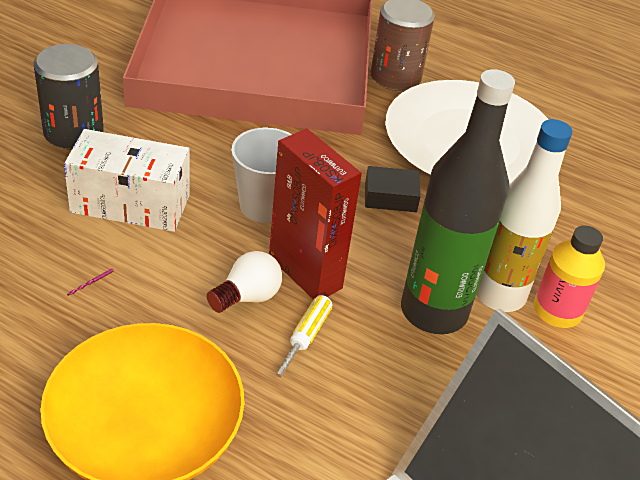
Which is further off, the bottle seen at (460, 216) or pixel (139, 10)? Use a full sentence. Of the bottle seen at (460, 216) and pixel (139, 10), the one farther from the camera is pixel (139, 10).
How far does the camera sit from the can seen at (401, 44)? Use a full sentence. The estimated depth of the can seen at (401, 44) from the camera is 124.7 centimetres.
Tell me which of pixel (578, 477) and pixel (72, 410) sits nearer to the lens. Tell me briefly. Depth-wise, of pixel (578, 477) and pixel (72, 410), the nearer is pixel (578, 477).
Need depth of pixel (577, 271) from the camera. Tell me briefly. Along the camera's viewing axis, pixel (577, 271) is 95.7 centimetres out.
